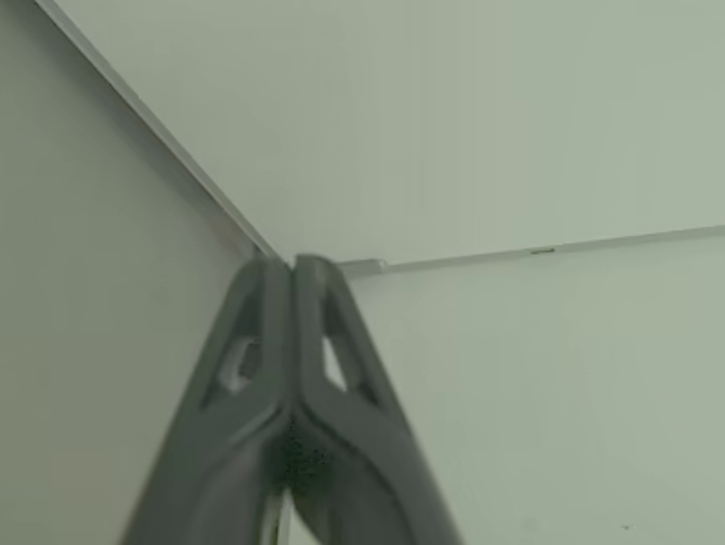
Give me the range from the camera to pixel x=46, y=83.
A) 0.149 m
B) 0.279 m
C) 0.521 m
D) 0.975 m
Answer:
D
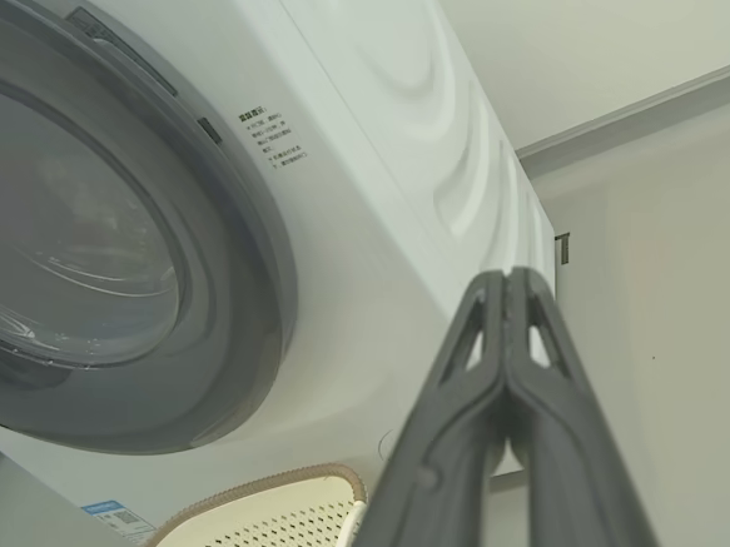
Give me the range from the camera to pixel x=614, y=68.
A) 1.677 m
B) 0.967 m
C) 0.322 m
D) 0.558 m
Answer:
B
